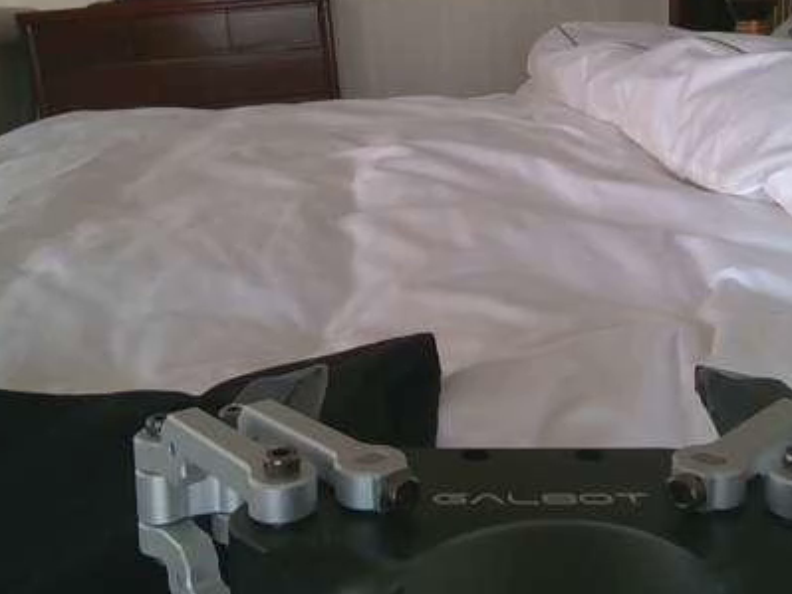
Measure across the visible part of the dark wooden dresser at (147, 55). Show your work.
Real size ≈ 114.3 cm
Edge pixels: (31, 64), (332, 42)
Apparent size = √((332 - 31)² + (64 - 42)²) = 302 px
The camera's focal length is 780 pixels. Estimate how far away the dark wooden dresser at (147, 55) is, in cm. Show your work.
Distance from the camera = focal length × real size / apparent size = 780 × 114.3 / 302 = 295.2 cm
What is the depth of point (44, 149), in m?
1.234
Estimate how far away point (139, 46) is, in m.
2.983
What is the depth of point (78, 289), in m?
0.614
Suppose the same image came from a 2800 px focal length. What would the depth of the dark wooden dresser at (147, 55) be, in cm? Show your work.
Distance from the camera = focal length × real size / apparent size = 2800 × 114.3 / 302 = 1059.7 cm
